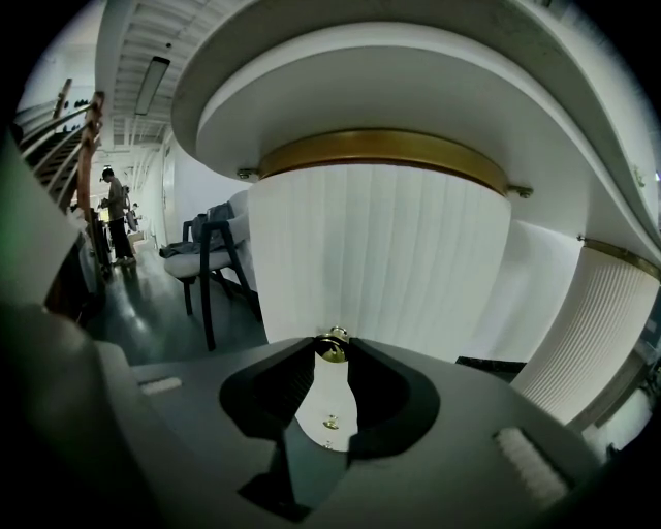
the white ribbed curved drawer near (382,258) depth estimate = 4 in
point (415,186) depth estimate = 3 in
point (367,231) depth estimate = 4 in
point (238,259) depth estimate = 27 in
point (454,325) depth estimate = 4 in
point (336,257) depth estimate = 4 in
